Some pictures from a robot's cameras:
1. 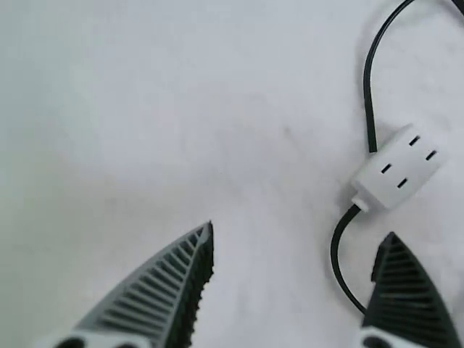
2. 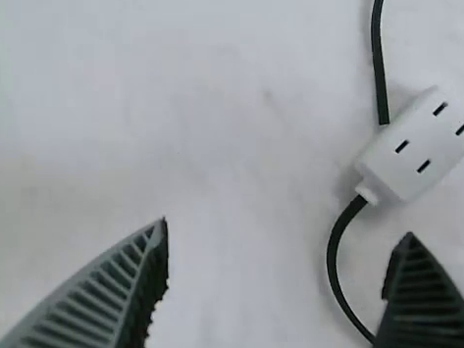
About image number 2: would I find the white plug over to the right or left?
Right.
